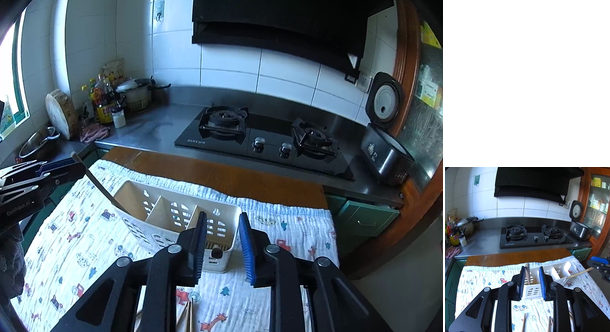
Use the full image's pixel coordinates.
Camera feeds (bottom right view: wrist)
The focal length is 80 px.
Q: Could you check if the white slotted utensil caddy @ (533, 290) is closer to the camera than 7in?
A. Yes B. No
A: B
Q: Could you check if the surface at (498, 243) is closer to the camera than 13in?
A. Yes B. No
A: B
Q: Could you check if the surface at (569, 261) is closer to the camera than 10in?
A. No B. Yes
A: A
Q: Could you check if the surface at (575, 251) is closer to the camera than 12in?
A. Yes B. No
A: B
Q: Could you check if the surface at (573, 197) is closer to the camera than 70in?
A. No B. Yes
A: B
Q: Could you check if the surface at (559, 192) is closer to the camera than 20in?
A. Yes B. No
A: B
